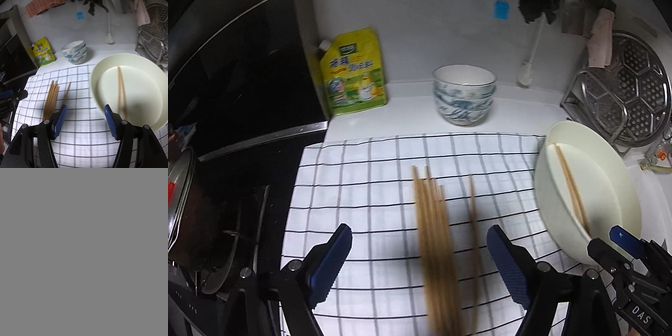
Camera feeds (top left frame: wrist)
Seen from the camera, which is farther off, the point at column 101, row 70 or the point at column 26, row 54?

The point at column 26, row 54

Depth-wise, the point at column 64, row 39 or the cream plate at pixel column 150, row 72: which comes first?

The cream plate at pixel column 150, row 72

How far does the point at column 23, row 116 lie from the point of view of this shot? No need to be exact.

260 mm

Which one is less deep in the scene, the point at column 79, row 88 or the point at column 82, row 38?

The point at column 79, row 88

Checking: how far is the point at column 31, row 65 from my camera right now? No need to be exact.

437 mm

